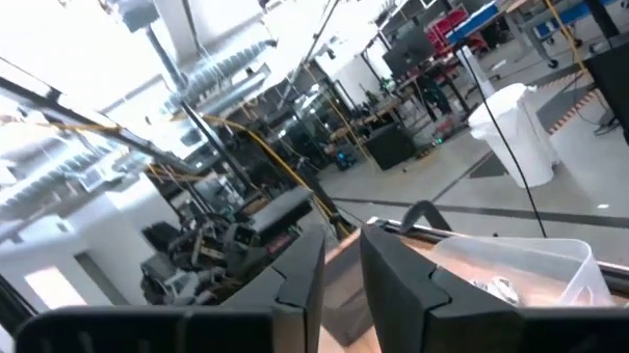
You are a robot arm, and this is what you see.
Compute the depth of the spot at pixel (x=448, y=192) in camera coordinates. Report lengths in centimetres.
312.6 cm.
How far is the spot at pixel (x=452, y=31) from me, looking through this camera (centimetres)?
429.5 cm.
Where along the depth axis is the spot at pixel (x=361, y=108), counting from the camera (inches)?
213.4 in.
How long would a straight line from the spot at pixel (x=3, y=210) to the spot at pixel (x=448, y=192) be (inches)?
191.2 in.
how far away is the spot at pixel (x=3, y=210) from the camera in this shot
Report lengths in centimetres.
379.5 cm.
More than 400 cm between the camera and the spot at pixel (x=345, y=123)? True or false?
True.
